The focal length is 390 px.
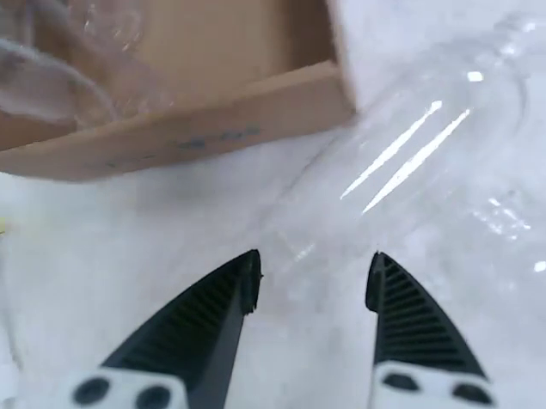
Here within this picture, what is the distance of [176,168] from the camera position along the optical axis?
200 mm

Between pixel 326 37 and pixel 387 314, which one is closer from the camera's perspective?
pixel 387 314

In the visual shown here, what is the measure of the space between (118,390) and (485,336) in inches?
5.22

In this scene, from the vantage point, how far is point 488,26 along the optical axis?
15.5 centimetres

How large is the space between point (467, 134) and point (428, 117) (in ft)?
0.053

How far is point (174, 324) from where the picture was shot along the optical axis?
0.096 meters

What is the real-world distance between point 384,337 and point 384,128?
100mm

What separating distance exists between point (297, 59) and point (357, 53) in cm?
2.7

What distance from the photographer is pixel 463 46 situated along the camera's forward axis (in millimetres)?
158

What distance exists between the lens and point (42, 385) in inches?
8.65

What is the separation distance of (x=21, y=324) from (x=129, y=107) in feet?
0.472

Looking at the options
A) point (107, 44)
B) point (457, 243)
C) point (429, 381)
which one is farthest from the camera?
point (107, 44)

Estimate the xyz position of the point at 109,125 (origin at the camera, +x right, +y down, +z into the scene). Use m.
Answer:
(-0.059, -0.029, 0.141)

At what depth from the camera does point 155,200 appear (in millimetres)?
204

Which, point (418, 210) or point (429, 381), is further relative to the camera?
point (418, 210)

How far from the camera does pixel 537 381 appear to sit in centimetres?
14.2

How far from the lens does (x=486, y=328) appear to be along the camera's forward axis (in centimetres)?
14.8

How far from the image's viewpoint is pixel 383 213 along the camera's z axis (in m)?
0.164

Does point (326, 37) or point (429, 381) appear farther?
point (326, 37)

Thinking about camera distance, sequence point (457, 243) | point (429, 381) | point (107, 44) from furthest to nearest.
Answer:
point (107, 44) → point (457, 243) → point (429, 381)

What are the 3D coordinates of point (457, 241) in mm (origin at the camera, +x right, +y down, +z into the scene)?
(72, 14, 154)

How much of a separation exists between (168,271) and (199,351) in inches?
4.53

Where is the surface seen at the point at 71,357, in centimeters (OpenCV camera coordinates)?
(-11.0, 8.4, 21.4)
